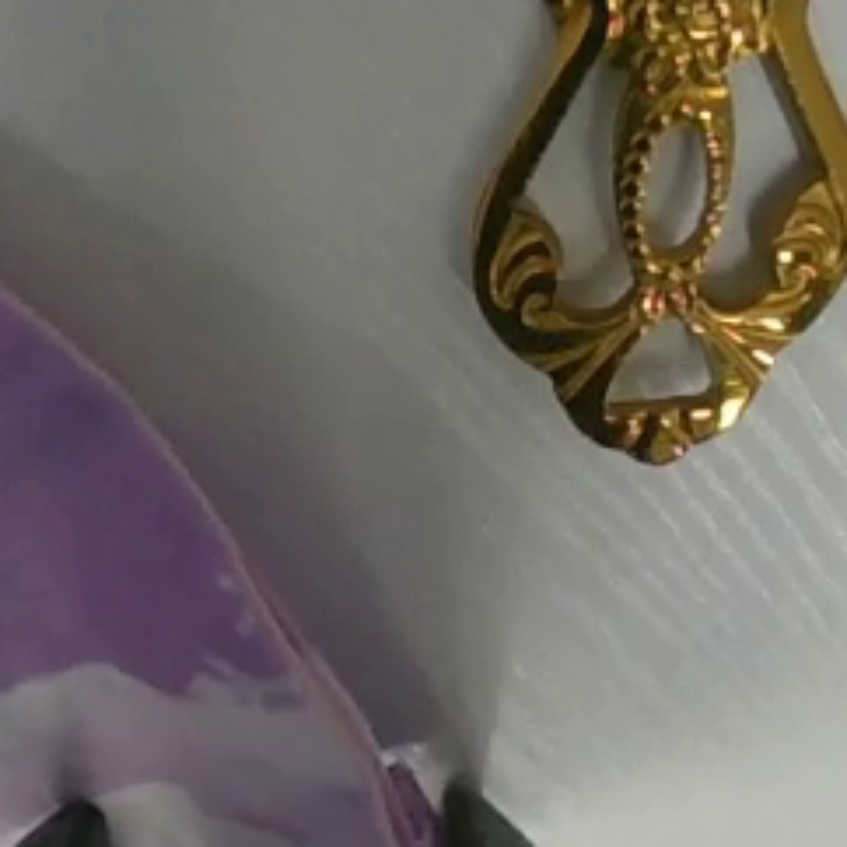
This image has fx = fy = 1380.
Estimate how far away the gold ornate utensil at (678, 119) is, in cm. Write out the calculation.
Physical size ≈ 1.9 cm
Opposite edges: (526, 119), (841, 119)
Apparent size = 841 − 526 = 315 px
Distance from the camera = focal length × physical size ÷ apparent size = 1380 × 1.9 ÷ 315 = 8.3 cm
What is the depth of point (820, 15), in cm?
7.9
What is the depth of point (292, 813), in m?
0.130
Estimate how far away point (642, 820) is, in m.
0.144
